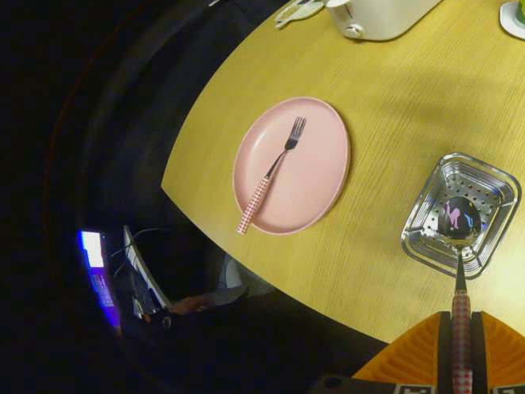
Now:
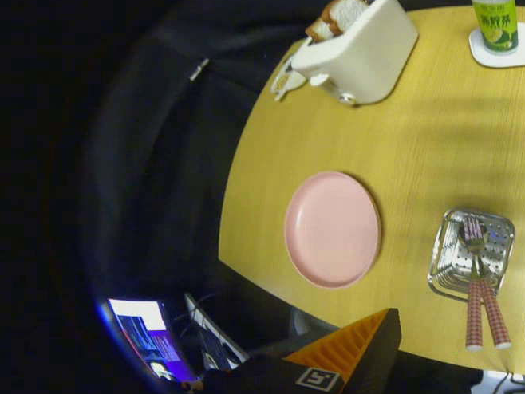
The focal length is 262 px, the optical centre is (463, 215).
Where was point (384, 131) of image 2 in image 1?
[382, 70]
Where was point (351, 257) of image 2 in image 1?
[305, 199]
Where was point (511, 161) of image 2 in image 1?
[514, 129]
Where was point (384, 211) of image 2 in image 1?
[357, 152]
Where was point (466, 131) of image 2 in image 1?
[473, 88]
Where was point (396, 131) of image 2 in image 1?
[395, 72]
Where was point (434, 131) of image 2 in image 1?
[437, 81]
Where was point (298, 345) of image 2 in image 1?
[225, 300]
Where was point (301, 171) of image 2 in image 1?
[276, 98]
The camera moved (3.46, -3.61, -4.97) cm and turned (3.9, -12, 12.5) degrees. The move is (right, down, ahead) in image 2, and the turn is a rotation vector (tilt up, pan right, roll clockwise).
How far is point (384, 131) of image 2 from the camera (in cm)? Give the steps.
Match in image 1: (382, 70)
Lens distortion: too large to triangulate
Depth ≈ 40.4 cm
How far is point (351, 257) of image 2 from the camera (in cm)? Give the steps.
Match in image 1: (305, 199)
Lens distortion: too large to triangulate
Depth ≈ 38.2 cm
